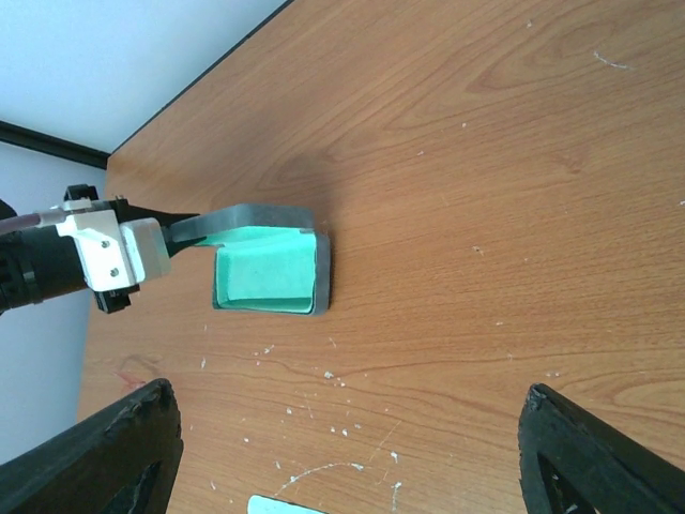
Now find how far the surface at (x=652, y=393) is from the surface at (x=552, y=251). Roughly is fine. 8 cm.
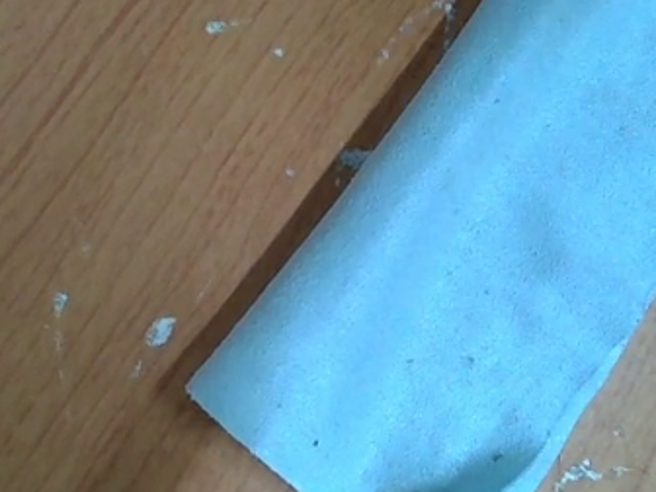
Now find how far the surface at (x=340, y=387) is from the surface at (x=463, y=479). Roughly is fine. 3 cm.
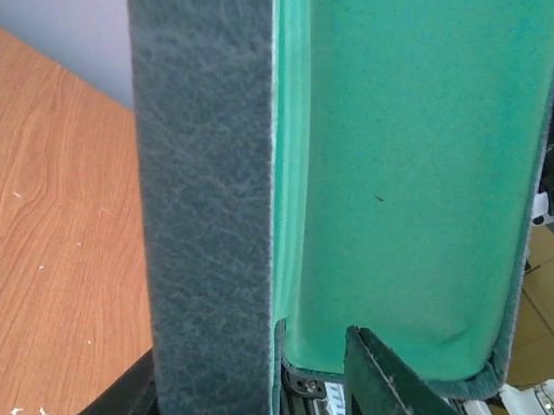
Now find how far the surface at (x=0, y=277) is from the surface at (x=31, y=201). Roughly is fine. 9 cm.
